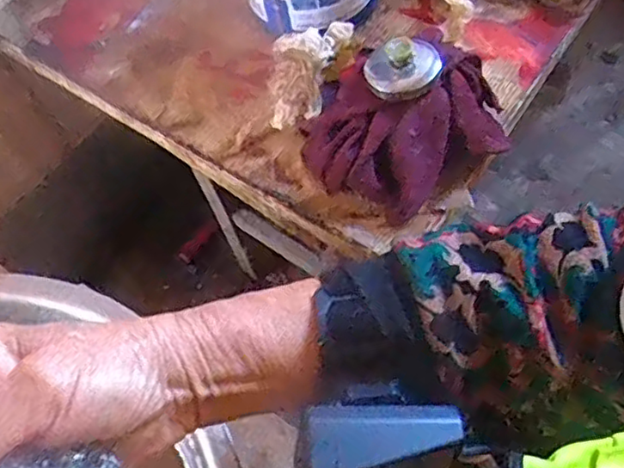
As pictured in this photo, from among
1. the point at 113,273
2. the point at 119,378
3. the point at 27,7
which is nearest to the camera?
the point at 119,378

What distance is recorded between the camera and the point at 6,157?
0.805 meters

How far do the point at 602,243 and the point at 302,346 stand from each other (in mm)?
139

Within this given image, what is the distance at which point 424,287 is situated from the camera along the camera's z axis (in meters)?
0.280

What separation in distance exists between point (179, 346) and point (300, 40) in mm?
302

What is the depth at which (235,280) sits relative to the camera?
1063 mm

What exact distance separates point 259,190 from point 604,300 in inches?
12.73

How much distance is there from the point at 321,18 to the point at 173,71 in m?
0.150

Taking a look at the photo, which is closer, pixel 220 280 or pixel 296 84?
pixel 296 84

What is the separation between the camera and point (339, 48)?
21.40 inches

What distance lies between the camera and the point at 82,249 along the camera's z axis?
3.411 feet

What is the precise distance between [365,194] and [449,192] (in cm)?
6.6

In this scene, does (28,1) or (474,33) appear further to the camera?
(28,1)

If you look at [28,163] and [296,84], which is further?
[28,163]

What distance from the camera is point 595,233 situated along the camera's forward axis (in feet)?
0.904

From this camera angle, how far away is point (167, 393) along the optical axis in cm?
27.4

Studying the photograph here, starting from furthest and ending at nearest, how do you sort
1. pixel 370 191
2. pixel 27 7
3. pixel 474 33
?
pixel 27 7
pixel 474 33
pixel 370 191

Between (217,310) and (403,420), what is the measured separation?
9.3 centimetres

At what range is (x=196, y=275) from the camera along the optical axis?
3.496ft

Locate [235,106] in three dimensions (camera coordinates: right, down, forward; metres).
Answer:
(-0.069, -0.116, 0.576)

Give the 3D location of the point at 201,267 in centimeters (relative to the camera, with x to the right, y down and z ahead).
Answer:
(-17.7, 5.2, 105.8)

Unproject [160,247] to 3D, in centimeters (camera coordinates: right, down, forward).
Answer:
(-24.1, 2.0, 104.8)

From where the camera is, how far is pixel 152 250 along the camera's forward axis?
1.050 meters
